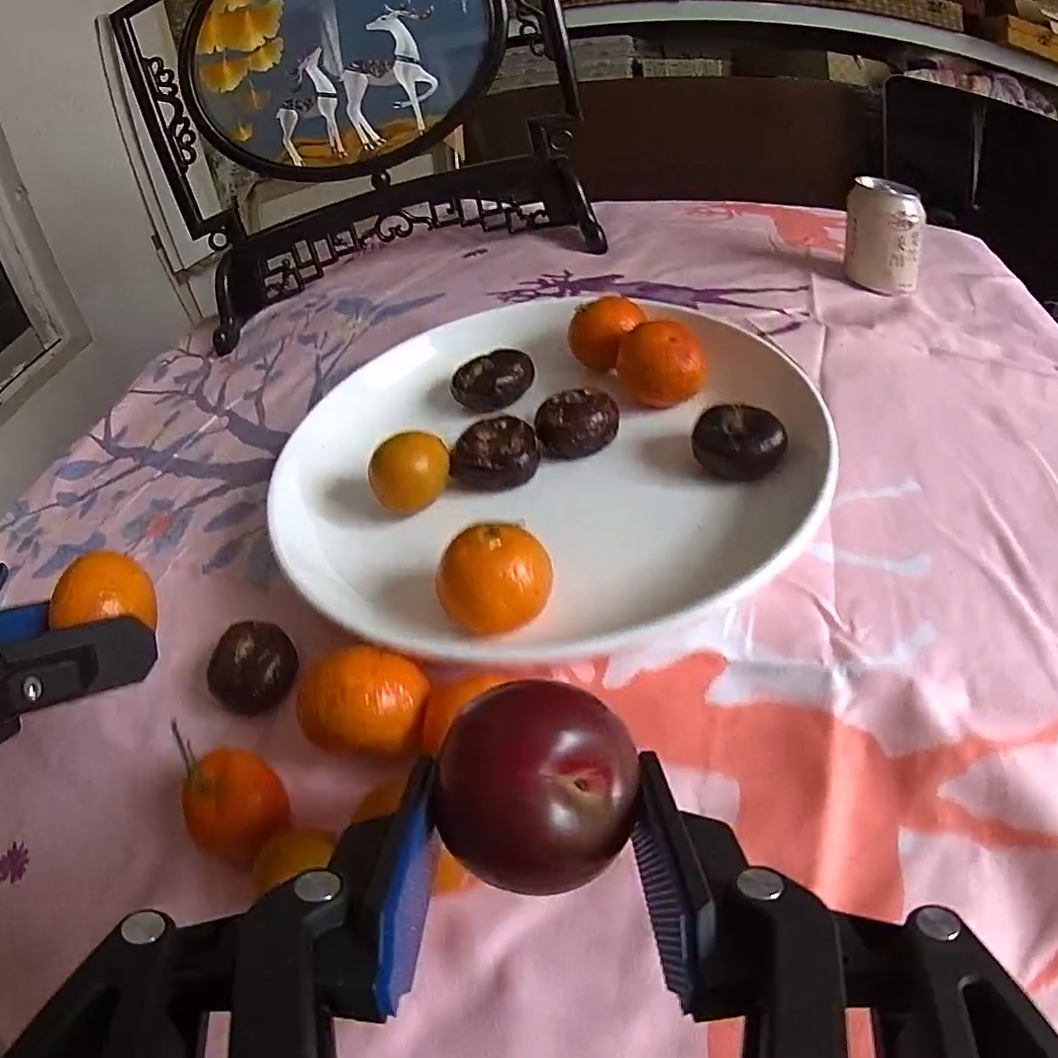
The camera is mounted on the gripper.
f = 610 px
Tell me the width of the dark red plum in the real world. Use cm. approximately 3.5 cm
For the drink can and the round tabletop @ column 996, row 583, whose distance to the camera is larger? the drink can
I want to know how far the dark red plum is from the camera. Use cm. approximately 9.5 cm
